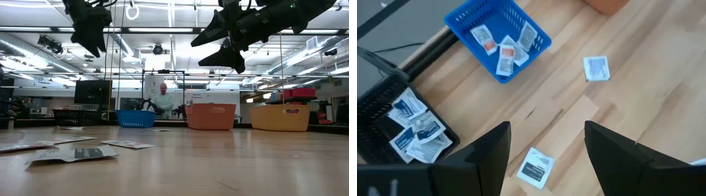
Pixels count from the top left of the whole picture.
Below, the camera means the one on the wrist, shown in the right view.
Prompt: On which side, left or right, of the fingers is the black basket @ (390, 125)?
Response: The black basket @ (390, 125)? left.

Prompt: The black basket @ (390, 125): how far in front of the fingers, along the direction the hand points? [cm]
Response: Around 17.2 centimeters forward.

